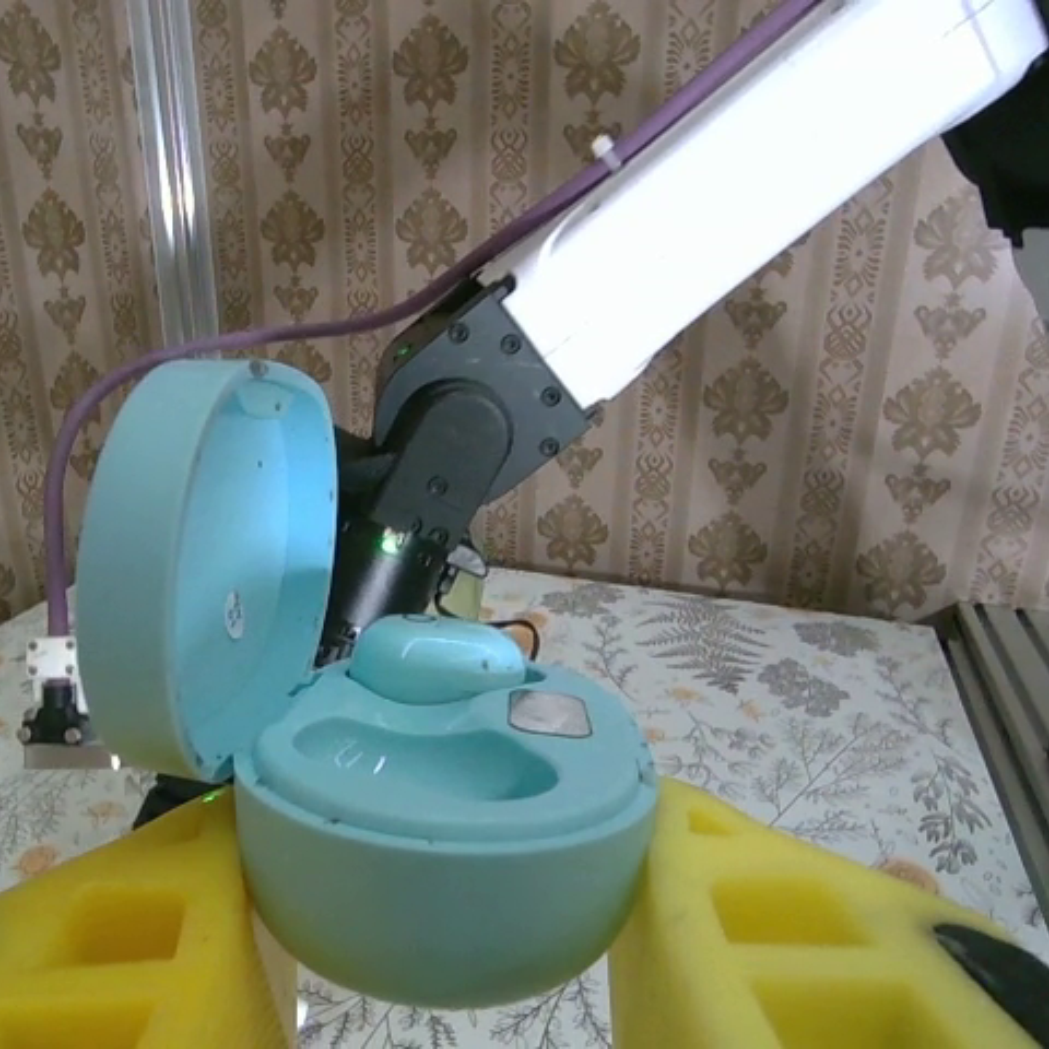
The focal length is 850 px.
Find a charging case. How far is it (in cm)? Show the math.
Pixel: (440, 829)
Edges: (101, 460), (588, 965)
Size in pixels = sqrt((588 - 101)^2 + (965 - 460)^2) = 702 px
Actual size: about 5.6 cm
Distance = focal length * actual size / size in pixels = 850 * 5.6 / 702 = 6.8 cm
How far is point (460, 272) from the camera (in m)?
0.325
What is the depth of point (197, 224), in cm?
83.0
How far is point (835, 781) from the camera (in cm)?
49.1
